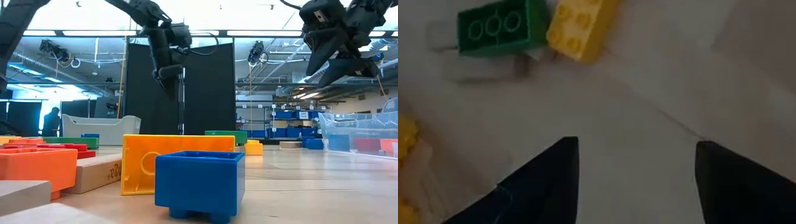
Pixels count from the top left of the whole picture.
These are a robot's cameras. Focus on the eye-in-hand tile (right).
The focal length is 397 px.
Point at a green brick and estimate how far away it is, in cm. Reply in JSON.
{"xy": [501, 25], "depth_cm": 26.1}
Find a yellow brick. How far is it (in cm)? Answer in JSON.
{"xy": [587, 4], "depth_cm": 24.8}
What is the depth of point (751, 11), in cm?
21.9
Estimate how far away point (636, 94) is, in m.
0.25
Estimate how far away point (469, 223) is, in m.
0.06
